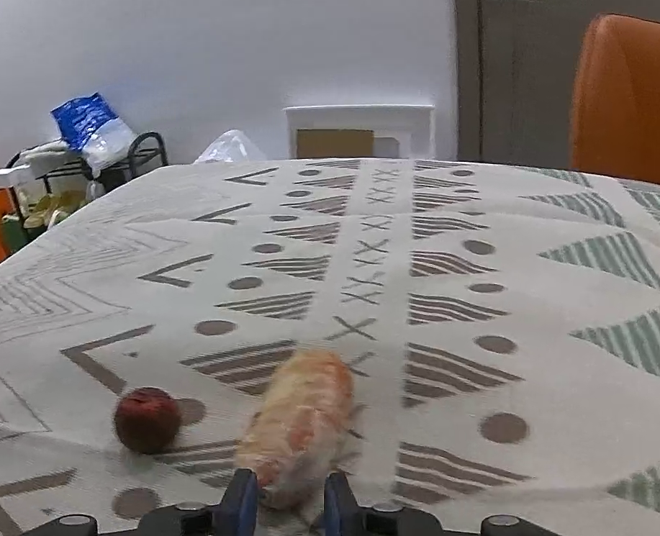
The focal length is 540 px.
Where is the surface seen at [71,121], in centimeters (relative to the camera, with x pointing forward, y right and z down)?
(162.0, -85.0, -52.1)

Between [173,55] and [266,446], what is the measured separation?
5.825ft

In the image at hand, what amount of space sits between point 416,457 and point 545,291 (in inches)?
5.05

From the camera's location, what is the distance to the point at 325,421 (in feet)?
0.53

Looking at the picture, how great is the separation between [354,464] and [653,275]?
214 millimetres

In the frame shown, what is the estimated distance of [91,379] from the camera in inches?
8.62

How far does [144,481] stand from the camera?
17.2 centimetres

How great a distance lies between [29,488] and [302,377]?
0.11m

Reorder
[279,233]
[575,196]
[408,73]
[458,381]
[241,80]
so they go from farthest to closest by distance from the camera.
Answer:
[241,80], [408,73], [575,196], [279,233], [458,381]

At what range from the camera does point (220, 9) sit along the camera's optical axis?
1561mm

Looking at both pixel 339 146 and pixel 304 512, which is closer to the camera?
pixel 304 512

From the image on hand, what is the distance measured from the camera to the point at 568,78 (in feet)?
4.65

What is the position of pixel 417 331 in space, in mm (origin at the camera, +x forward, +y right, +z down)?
(230, 38, 27)

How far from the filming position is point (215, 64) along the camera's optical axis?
5.414 ft

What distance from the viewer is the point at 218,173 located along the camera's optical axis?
47.8 centimetres

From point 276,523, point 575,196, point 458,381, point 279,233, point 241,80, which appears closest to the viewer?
point 276,523

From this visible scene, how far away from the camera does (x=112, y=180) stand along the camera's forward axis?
1.80 metres

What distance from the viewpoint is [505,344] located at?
0.22 m

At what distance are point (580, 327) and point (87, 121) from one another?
1.80m

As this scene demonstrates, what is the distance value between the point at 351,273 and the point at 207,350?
93 mm

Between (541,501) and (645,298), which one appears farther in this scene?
(645,298)

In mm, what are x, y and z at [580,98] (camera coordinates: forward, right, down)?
(563, 292, -207)

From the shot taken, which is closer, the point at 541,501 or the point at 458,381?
the point at 541,501
